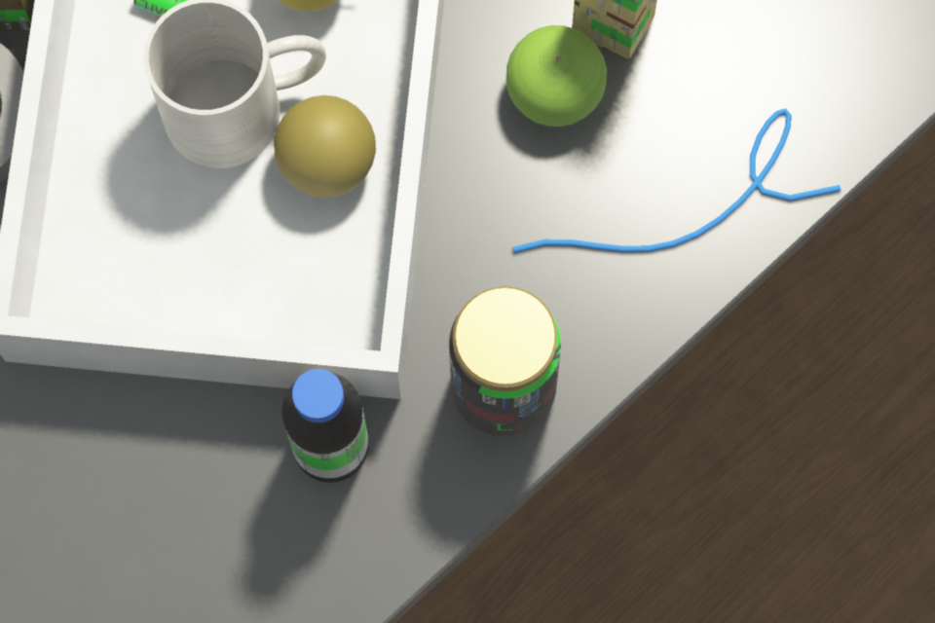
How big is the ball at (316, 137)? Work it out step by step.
True size ≈ 6.6 cm
Opposite edges: (289, 110), (361, 182)
Size in pixels = √((361 − 289)² + (182 − 110)²) = 102 px
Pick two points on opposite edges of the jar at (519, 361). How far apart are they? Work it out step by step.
True size ≈ 6.7 cm
Opposite edges: (450, 361), (559, 361)
Size in pixels = 559 − 450 = 109 px
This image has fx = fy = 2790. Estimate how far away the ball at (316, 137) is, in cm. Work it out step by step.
Distance from the camera = focal length × true size / size in pixels = 2790 × 6.6 / 102 = 180.5 cm
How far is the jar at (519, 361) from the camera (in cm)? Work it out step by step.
Distance from the camera = focal length × true size / size in pixels = 2790 × 6.7 / 109 = 171.5 cm
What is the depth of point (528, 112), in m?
1.828
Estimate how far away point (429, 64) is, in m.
1.795
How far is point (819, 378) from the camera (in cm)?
274.8
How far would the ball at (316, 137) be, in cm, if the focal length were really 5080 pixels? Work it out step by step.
Distance from the camera = focal length × true size / size in pixels = 5080 × 6.6 / 102 = 328.7 cm
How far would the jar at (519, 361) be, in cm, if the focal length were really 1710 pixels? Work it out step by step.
Distance from the camera = focal length × true size / size in pixels = 1710 × 6.7 / 109 = 105.1 cm
